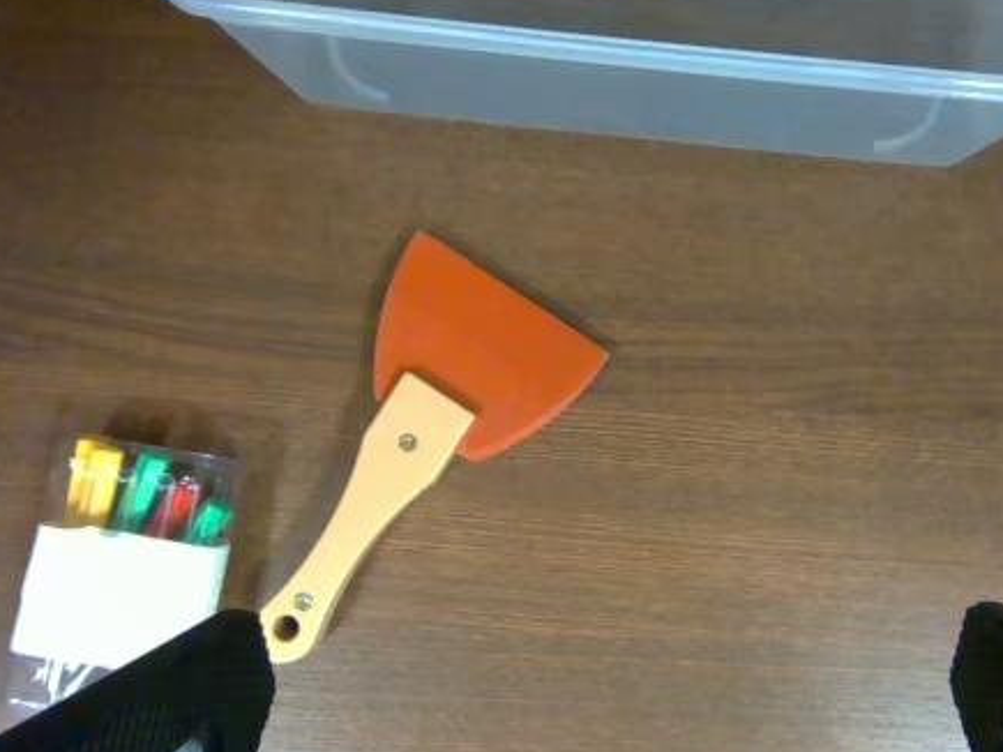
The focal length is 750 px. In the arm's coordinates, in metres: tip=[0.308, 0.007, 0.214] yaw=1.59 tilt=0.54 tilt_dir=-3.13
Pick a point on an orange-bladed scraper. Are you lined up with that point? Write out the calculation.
Orange-bladed scraper: at (485, 365)
Going straight down, the gripper lands at: (608, 508)
Offset right in the picture: about -0.052 m
Offset up in the picture: about 0.059 m
Picture right, in the arm's axes = (cos(yaw), sin(yaw)) = (cos(1.59), sin(1.59)) = (-0.019, 1.000)
Picture up, in the arm's axes = (-sin(yaw), cos(yaw)) = (-1.000, -0.019)
Move = offset right * picture right + offset up * picture up = -0.052 * (-0.019, 1.000) + 0.059 * (-1.000, -0.019) = (-0.058, -0.053) m
New position = tip + move = (0.308, 0.007) + (-0.058, -0.053) = (0.250, -0.046) m
Length of the move = sqrt((-0.058)^2 + (-0.053)^2) = 0.079 m
Lined up (within 0.02 m)? 0.079 >= 0.02, so no
